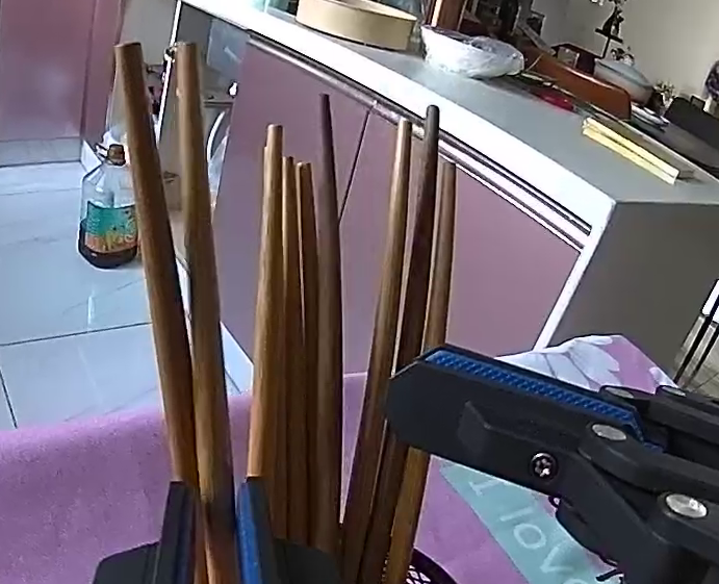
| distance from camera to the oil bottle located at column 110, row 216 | 1.61 m |
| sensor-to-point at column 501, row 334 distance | 0.81 m |
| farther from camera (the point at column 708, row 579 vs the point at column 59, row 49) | The point at column 59, row 49 |
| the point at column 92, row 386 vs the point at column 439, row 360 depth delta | 1.16 m |
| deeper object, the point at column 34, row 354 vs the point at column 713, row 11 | The point at column 713, row 11 |
